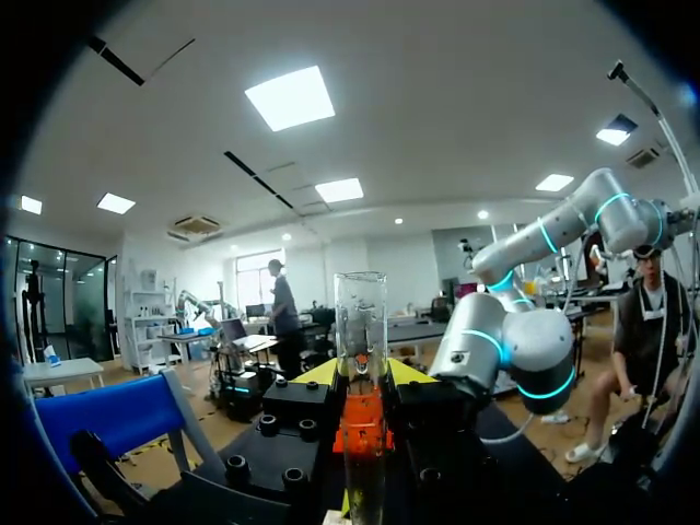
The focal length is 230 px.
What's the z-distance of the spot at pixel [370, 248] from the camera, in metres?

5.4 metres

Could you check which is nearer to the camera, the spot at pixel [462, 140] or the spot at pixel [305, 196]?

The spot at pixel [462, 140]

Is the spot at pixel [528, 181] less than 7 metres away from where the picture was taken?

Yes

What's the straight distance from the spot at pixel [370, 248] over to the spot at pixel [408, 314], in metres?

2.2 metres

Looking at this photo, would you say the spot at pixel [408, 314] is nearer to the camera than the spot at pixel [283, 130]?

No

What is the distance between the camera and the spot at pixel [229, 397], in metres?

1.9 metres

